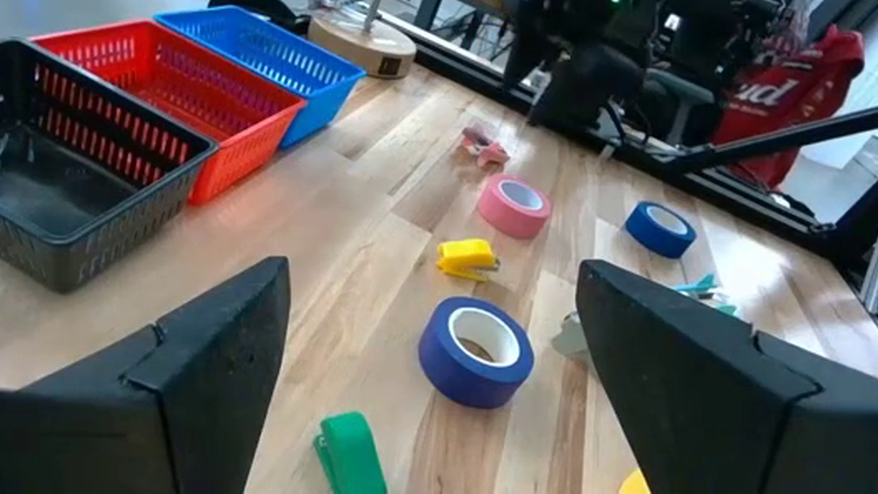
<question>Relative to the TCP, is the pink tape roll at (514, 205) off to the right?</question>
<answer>Yep</answer>
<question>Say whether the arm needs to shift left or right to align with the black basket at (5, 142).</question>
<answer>Left!</answer>
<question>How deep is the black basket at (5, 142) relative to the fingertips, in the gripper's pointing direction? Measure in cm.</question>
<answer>About 23.3 cm.</answer>
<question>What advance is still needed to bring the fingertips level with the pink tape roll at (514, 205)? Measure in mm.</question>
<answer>Around 332 mm forward.</answer>
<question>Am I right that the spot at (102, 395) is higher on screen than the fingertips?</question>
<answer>Nope.</answer>
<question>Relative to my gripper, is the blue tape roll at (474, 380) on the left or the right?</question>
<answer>Hmm, right.</answer>
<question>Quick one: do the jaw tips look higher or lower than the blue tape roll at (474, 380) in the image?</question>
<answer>In the image, the jaw tips appear higher than the blue tape roll at (474, 380).</answer>
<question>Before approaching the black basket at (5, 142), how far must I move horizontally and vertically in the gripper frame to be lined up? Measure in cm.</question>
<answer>Shift 25.4 cm left and 2.6 cm down.</answer>
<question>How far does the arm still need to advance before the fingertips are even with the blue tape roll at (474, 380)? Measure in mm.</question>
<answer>139 mm more.</answer>
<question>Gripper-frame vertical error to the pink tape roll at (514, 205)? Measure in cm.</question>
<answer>It's 10.5 cm down.</answer>
